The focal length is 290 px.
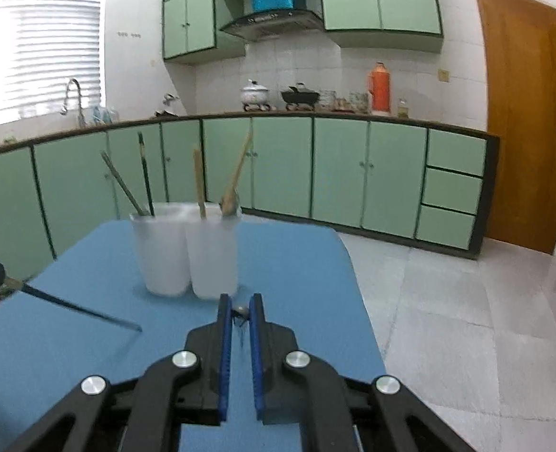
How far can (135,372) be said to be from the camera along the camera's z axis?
258mm

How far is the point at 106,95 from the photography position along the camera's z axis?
1.842 metres

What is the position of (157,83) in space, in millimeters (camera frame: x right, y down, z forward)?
(-1051, -1303, 2256)

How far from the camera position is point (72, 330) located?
0.982ft

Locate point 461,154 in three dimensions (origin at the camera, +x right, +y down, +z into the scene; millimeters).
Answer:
(1059, -405, 1399)

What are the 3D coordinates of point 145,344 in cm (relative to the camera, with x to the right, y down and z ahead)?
(-15.4, 14.2, 30.1)

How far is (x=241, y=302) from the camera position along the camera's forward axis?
0.394m

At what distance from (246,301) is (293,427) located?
20.5cm

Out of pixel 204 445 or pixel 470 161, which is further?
pixel 470 161

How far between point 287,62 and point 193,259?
231.7 centimetres

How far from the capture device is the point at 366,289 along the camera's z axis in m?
1.310

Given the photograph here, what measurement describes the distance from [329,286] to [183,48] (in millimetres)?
2479

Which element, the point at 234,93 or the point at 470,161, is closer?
the point at 470,161

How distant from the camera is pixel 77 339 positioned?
28.7 centimetres

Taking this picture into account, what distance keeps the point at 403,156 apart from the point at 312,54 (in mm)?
1188

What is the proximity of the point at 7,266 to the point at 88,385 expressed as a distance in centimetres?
162.9

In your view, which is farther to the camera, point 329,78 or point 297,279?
point 329,78

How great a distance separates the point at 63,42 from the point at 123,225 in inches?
74.89

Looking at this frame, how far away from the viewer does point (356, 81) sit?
2007mm

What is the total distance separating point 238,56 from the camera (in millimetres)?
2352

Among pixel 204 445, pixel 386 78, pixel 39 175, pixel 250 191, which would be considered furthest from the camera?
pixel 250 191

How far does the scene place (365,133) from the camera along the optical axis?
163.6 cm

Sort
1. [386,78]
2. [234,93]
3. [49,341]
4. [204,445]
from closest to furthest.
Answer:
[204,445]
[49,341]
[386,78]
[234,93]
